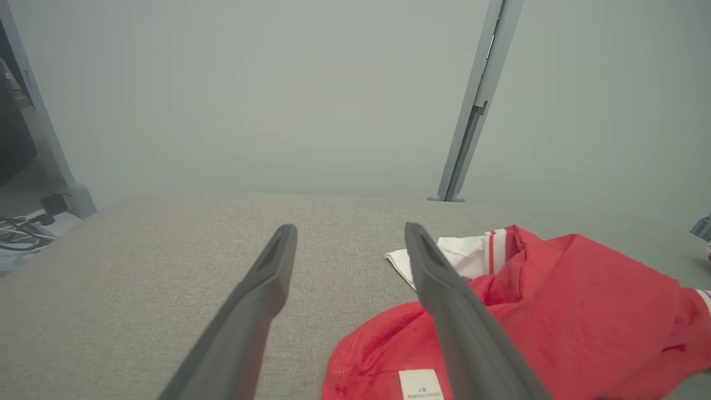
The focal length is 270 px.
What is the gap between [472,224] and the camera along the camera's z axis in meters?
0.412

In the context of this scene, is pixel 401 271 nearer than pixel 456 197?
Yes

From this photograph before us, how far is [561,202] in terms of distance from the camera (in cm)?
83.4

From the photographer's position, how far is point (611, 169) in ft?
2.572

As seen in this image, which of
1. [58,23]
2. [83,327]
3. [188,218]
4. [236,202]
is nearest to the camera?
[83,327]

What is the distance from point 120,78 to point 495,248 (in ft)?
2.585

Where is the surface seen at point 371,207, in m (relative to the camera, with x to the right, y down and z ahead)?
(0.028, -0.009, 0.438)

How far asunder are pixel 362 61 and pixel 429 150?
0.913ft

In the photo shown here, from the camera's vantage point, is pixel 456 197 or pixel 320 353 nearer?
pixel 320 353

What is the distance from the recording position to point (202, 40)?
1.811 feet

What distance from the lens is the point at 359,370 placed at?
0.639 feet

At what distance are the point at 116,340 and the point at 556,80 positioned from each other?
918mm

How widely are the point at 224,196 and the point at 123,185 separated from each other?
0.485 meters

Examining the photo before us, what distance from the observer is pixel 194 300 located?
0.249 metres

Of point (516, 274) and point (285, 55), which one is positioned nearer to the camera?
point (516, 274)

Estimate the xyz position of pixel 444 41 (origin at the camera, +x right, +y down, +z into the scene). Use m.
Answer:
(0.197, -0.378, 0.591)

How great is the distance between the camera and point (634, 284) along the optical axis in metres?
0.246

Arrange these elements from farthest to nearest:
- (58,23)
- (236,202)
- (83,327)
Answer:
(58,23) > (236,202) > (83,327)

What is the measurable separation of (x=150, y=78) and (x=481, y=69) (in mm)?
745

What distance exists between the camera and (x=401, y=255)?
0.311 metres

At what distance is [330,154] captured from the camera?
0.705m

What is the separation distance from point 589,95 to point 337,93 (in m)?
0.639

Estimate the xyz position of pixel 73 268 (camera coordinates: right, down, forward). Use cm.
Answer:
(-29.6, 5.9, 27.4)
